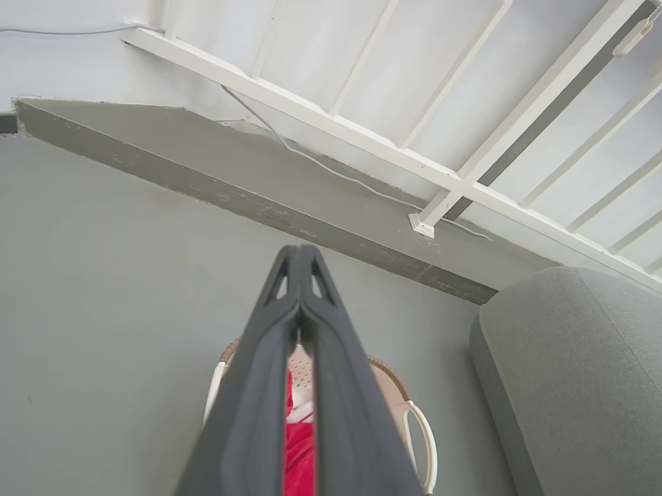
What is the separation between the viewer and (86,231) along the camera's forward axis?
539 mm

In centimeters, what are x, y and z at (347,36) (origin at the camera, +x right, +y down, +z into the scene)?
(4.1, -54.1, 84.6)

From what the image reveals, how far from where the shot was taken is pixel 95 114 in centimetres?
63.7

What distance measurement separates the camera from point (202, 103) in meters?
0.844

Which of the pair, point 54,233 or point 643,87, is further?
point 643,87

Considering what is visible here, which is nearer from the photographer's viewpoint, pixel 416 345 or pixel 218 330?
pixel 218 330

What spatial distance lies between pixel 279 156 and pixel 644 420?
0.832 meters

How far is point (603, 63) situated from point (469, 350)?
780mm

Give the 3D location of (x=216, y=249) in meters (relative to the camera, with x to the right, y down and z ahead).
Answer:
(-0.233, 0.002, 0.662)

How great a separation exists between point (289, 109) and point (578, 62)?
0.589 m

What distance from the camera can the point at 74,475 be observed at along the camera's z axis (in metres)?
0.344

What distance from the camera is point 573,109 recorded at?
0.958 m

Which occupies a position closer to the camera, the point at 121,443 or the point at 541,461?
the point at 121,443

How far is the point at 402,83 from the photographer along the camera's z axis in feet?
3.013

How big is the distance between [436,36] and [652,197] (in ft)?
2.385

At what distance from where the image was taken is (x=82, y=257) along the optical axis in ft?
1.659

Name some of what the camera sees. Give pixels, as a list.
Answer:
- handle [424,441]

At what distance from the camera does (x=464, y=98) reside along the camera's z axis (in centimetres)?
95.5
